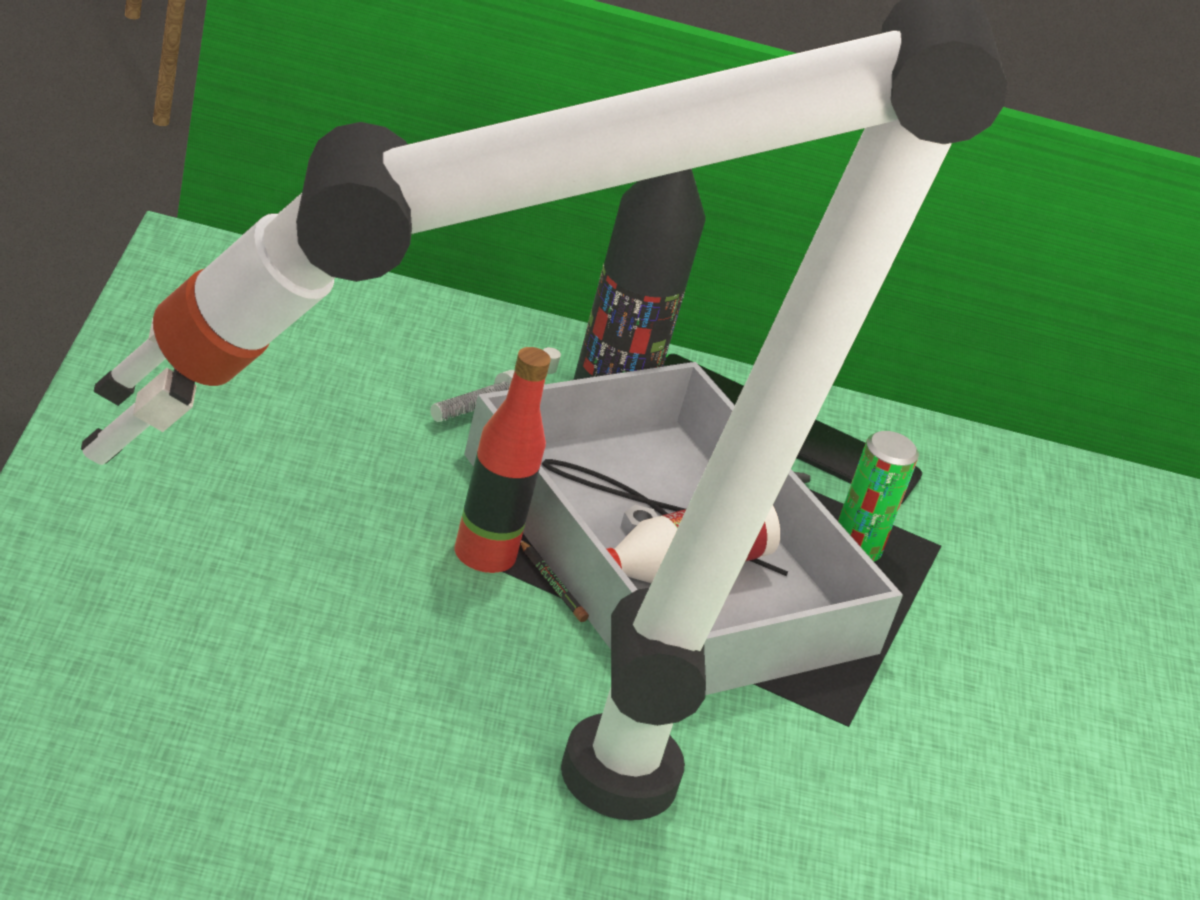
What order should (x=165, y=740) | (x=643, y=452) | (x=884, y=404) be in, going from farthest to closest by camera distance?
1. (x=884, y=404)
2. (x=643, y=452)
3. (x=165, y=740)

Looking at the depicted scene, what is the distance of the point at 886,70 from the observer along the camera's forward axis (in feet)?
5.365

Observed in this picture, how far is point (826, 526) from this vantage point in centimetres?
232.1

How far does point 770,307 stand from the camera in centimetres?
287.3

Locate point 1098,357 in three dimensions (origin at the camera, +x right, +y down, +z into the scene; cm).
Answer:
(59.7, -11.1, 285.9)

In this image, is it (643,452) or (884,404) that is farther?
(884,404)

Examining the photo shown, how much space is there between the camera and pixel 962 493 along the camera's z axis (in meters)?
2.539

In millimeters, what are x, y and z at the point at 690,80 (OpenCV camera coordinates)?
(63, -256, 1655)

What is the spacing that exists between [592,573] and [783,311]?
0.506m

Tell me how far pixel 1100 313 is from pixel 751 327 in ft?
1.360

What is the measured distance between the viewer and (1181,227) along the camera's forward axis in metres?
2.748

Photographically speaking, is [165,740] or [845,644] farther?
[845,644]

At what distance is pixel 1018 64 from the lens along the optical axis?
509.4 cm

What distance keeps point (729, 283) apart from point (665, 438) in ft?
1.390

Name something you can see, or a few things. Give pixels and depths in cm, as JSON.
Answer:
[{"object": "pencil", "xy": [555, 582], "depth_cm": 225.0}]

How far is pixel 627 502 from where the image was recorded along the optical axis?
7.831 ft

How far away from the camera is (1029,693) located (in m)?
2.294

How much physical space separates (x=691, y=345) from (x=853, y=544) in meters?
0.674
